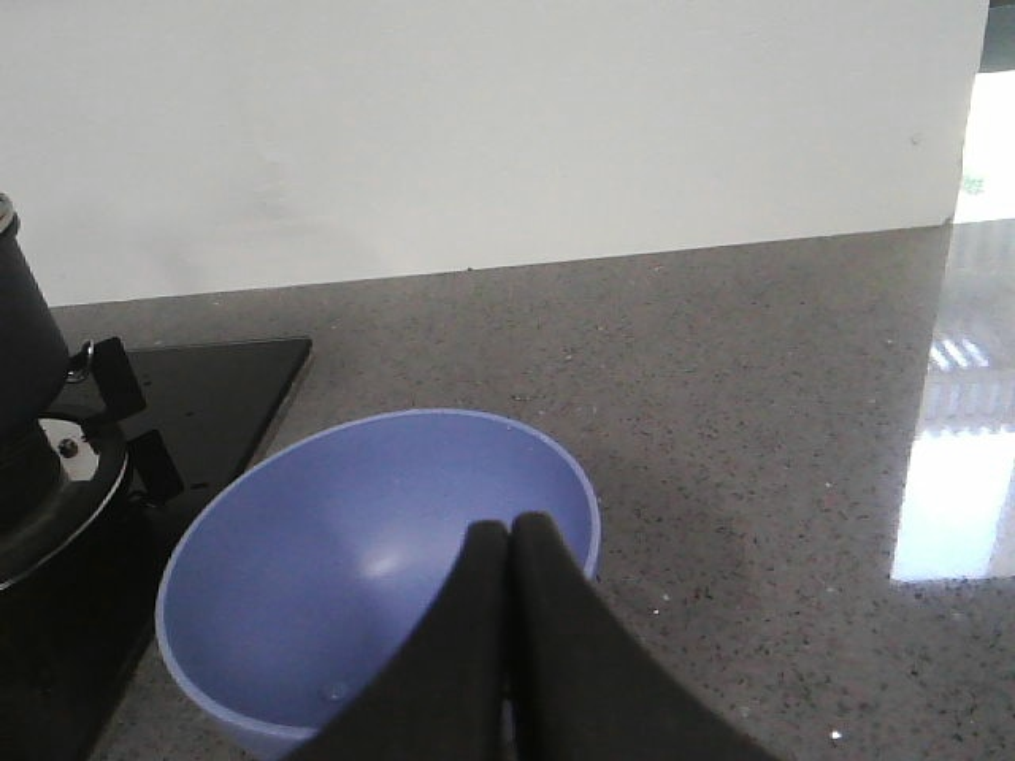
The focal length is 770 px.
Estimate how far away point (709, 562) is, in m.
0.336
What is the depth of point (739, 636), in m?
0.301
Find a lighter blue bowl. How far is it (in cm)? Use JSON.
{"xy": [311, 566], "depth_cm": 32.2}
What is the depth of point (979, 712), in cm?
26.4
